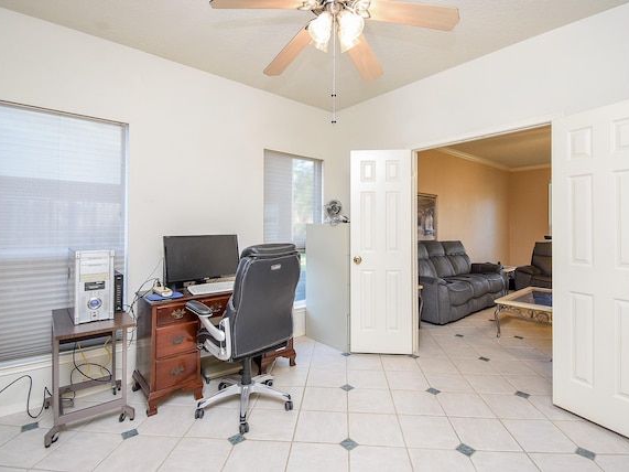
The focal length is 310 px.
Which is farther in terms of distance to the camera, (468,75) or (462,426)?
(468,75)

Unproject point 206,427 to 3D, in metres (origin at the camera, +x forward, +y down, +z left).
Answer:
(2.01, 1.25, 0.71)

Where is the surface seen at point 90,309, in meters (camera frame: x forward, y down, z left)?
(2.00, 0.48, 1.48)

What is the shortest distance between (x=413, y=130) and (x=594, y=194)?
1.66m

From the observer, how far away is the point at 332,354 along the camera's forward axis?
3212 mm

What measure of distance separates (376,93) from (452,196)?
323 centimetres

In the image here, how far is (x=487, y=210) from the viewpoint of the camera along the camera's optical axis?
22.7ft

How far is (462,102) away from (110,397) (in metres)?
3.90

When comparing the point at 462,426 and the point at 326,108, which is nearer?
the point at 462,426

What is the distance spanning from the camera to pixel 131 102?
2.56 metres

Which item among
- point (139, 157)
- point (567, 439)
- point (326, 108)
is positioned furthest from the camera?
point (326, 108)

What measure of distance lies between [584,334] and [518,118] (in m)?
1.70

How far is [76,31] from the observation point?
7.56 ft

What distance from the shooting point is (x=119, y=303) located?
2206 mm

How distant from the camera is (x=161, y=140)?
8.88ft

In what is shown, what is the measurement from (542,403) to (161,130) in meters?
3.76

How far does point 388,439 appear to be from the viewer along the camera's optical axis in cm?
191

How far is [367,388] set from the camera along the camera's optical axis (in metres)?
2.53

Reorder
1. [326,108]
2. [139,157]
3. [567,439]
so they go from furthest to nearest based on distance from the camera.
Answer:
[326,108]
[139,157]
[567,439]

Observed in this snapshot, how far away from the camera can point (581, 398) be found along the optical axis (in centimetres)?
215

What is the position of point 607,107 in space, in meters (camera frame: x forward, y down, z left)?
(2.01, -0.81, -1.85)

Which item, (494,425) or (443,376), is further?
(443,376)

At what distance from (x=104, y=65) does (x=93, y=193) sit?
103 cm
